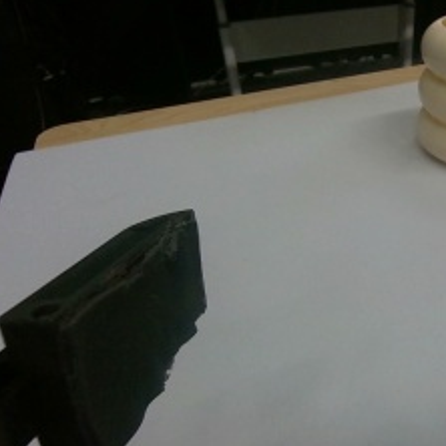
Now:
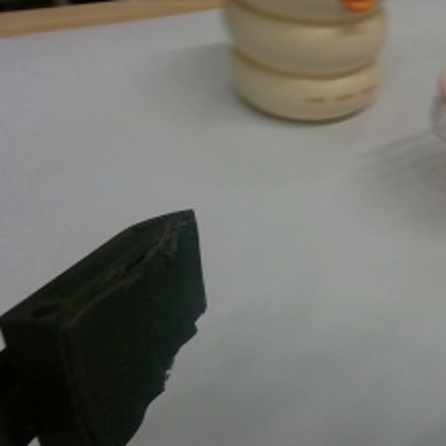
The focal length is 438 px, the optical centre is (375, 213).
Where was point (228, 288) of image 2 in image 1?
[432, 294]
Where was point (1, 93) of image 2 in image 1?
[251, 147]
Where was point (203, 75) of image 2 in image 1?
[389, 134]
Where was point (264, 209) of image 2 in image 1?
out of view
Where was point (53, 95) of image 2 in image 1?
[284, 148]
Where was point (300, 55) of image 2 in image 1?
out of view
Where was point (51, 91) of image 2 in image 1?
[283, 145]
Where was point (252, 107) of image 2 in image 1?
[431, 159]
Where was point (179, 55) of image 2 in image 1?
[368, 119]
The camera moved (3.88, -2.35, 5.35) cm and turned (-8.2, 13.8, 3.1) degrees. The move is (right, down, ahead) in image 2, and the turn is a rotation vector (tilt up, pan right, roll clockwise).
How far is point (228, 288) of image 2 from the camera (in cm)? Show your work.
In image 1: (432, 294)
Lens distortion: small
Without the rotation = (432, 294) rotated by (8.2, -13.8, -3.1) degrees = (328, 230)
Disparity in x = 328 - 228 = 100 px
Pixels from centre = 328 - 375 = -47 px
Depth = (focal length · move right - pixels from centre · move ahead) / disparity = (438 · 3.88 - (-47) · 5.35) / 100 = (1699.44 - (-251.45)) / 100 = 1950.89 / 100 = 19.5 cm
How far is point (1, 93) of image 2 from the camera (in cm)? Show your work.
In image 1: (251, 147)
Lens distortion: too large to triangulate
Depth by eye ≈ 26.7 cm
